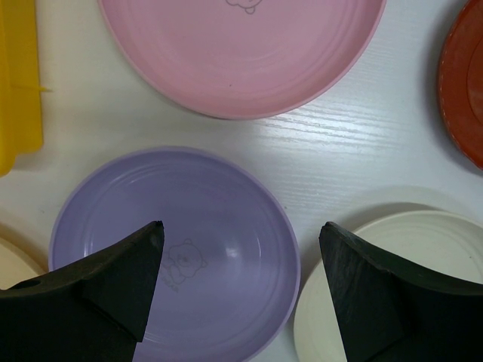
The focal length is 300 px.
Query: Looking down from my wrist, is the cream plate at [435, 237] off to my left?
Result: No
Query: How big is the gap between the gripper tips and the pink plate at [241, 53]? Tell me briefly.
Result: 14.4 cm.
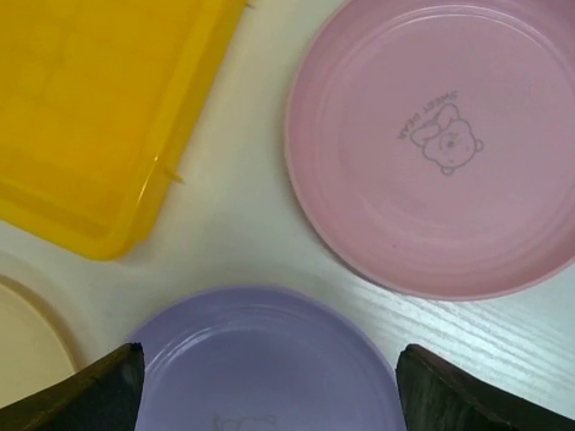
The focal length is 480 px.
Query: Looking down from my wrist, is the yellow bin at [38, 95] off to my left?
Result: Yes
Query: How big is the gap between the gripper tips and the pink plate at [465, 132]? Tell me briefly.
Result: 21.8 cm.
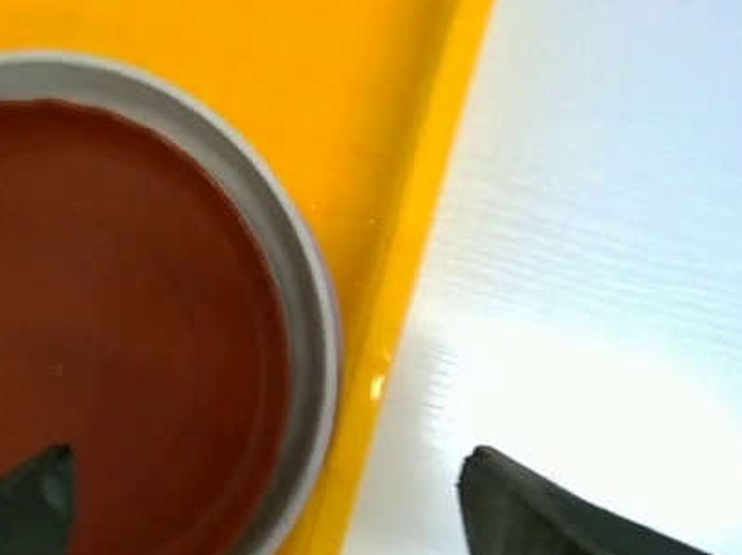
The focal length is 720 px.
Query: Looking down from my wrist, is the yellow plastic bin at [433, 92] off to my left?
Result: No
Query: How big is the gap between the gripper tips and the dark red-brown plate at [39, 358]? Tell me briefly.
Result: 13.3 cm.
